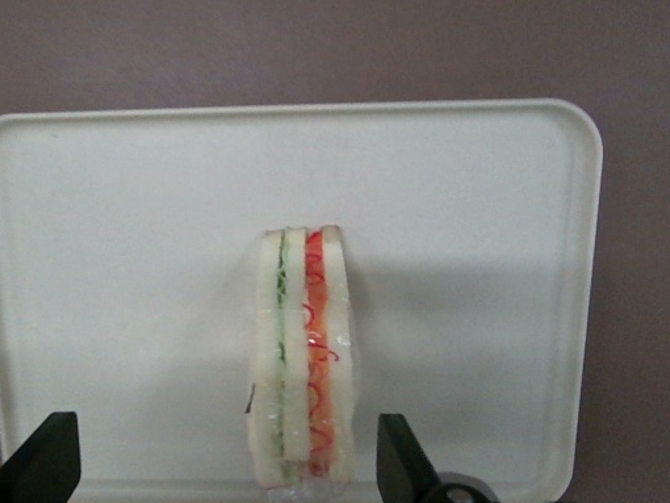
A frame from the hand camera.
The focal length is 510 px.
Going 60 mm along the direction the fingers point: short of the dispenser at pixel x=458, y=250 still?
I don't see any dispenser in this image.
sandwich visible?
Yep.
